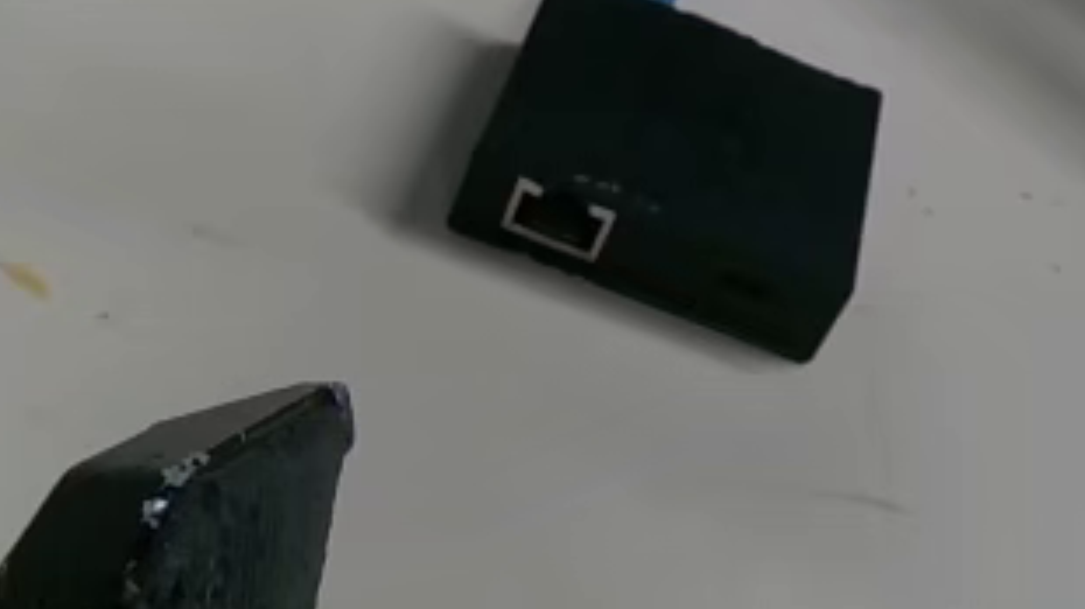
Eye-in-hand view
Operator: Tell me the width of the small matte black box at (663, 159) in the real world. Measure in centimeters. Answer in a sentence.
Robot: I'd estimate 5.3cm.
